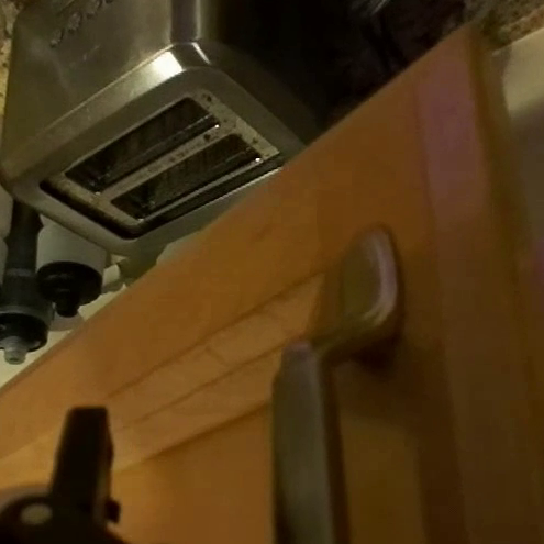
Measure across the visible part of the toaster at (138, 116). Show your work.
True size ≈ 28.0 cm
Endpoints: (4, 116), (325, 116)
Size in pixels = 325 - 4 = 321 px
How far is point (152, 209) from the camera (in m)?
0.77
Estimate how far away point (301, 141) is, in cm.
65.3
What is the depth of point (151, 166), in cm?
70.4
